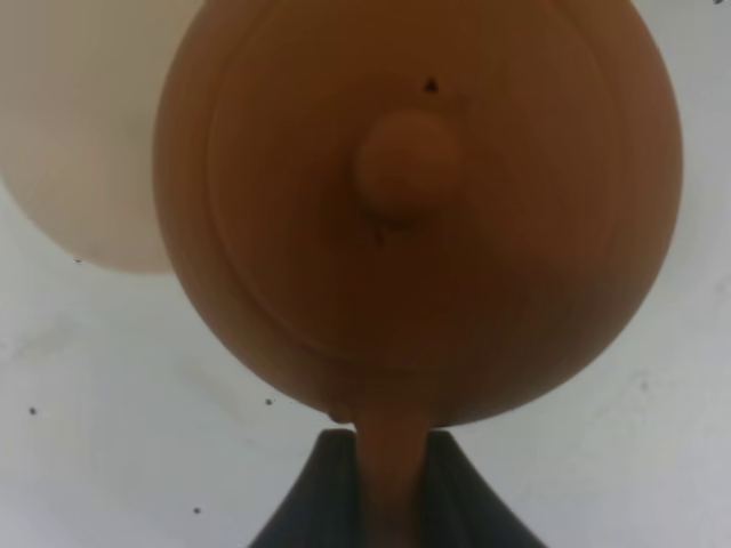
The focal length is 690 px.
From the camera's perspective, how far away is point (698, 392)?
0.218 metres

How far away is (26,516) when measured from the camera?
31.3 cm

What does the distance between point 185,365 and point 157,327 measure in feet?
0.060

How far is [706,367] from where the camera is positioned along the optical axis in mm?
215

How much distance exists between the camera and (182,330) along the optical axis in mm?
260

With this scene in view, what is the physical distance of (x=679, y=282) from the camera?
209 mm

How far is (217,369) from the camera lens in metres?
0.261

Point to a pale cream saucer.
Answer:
(80,137)

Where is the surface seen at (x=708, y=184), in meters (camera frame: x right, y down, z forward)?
(0.097, -0.025, 0.198)

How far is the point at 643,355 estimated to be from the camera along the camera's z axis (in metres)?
0.220

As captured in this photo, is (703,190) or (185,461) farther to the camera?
(185,461)

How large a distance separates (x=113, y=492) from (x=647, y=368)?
21.7 cm

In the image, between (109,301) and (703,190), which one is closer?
(703,190)

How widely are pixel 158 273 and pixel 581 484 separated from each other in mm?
168

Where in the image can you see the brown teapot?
[417, 206]

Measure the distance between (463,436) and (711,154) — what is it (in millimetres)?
122

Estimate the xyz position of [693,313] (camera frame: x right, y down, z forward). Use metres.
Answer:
(0.099, 0.013, 0.211)

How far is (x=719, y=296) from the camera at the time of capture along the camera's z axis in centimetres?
20.7

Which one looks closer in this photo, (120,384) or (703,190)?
(703,190)
